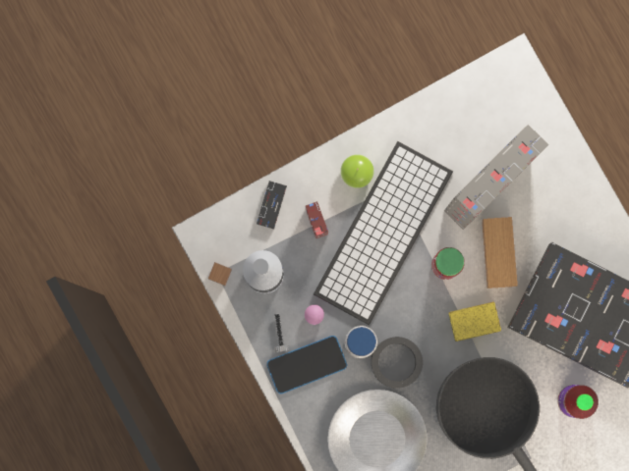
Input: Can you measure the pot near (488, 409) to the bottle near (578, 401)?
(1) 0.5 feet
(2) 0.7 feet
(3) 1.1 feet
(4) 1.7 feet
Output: 2
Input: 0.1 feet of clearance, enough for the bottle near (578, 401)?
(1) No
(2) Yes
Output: 1
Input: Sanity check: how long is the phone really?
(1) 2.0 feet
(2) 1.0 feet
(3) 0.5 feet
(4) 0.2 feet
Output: 3
